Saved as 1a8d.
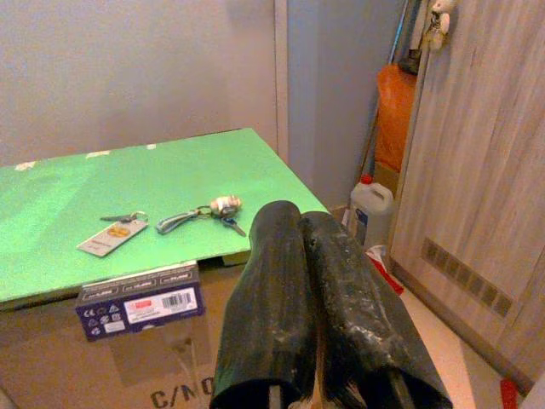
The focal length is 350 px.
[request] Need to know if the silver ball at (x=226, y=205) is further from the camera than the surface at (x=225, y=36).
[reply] No
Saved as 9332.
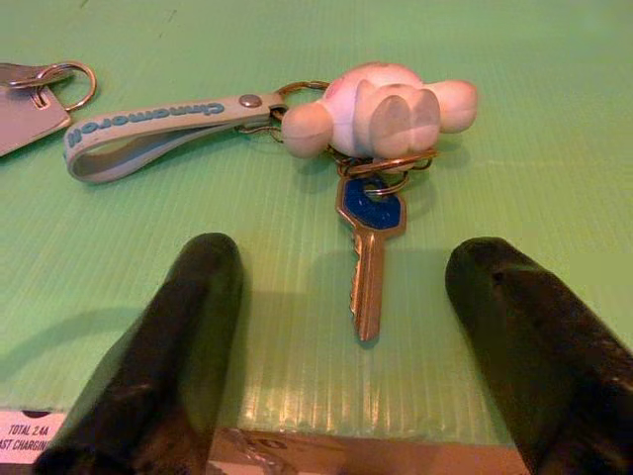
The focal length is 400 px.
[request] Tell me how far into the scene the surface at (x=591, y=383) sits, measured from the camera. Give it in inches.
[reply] 2.3 inches
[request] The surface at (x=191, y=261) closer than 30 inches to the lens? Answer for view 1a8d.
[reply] Yes
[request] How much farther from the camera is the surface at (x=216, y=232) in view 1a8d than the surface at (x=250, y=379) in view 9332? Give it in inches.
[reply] 14.8 inches
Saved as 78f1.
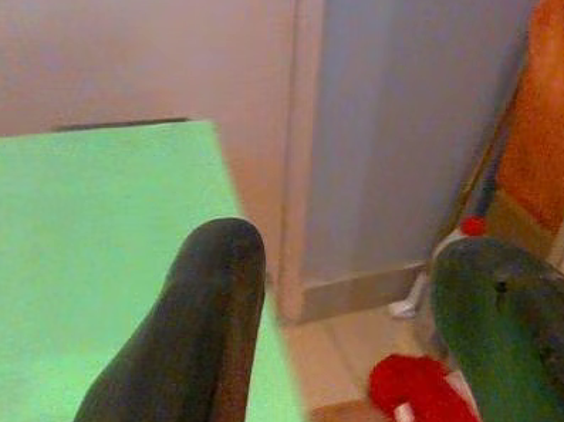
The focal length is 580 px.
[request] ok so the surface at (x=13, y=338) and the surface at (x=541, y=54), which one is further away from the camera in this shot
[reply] The surface at (x=541, y=54)
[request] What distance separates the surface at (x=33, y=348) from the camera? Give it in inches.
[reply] 12.4 inches
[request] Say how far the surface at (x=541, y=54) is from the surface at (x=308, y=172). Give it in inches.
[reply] 14.3 inches
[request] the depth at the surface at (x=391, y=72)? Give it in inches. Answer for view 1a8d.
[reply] 40.0 inches
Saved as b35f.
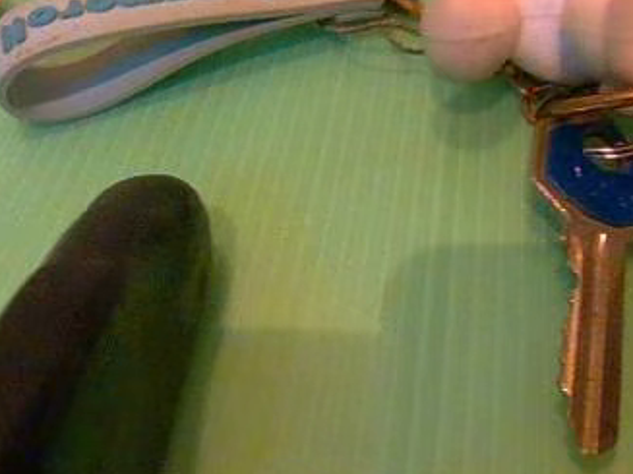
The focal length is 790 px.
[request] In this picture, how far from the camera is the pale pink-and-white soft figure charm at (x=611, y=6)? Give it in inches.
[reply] 3.5 inches
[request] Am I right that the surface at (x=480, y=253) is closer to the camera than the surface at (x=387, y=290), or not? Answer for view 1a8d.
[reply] No
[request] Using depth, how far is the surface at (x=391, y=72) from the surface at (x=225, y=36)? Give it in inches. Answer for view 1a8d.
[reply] 19.4 inches
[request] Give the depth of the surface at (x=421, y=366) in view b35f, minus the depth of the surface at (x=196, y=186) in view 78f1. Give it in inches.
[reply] -14.0 inches
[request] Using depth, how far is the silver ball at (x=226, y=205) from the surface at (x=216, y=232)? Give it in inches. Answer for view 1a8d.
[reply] 1.6 inches
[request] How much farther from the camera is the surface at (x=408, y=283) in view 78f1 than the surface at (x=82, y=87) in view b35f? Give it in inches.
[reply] 35.8 inches
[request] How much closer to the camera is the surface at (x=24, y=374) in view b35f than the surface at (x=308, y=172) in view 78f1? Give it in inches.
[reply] 31.5 inches
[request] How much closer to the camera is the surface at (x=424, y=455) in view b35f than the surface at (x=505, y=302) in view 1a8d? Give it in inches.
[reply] 26.2 inches
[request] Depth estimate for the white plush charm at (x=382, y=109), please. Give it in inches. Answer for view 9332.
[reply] 3.8 inches
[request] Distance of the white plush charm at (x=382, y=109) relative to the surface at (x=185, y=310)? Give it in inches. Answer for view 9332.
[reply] 2.5 inches
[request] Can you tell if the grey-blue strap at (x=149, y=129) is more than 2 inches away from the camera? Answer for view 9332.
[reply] Yes
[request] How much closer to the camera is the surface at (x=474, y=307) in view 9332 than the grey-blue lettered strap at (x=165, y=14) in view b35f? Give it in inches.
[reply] 1.1 inches
